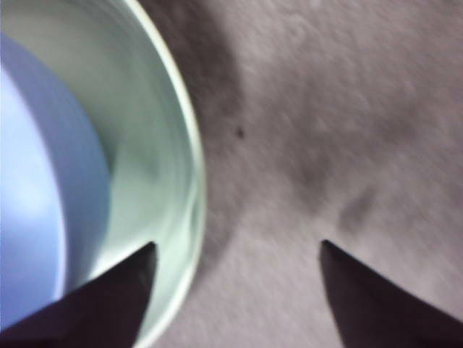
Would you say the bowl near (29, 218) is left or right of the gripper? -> Left
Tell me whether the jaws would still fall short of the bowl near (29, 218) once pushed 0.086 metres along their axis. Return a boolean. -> False
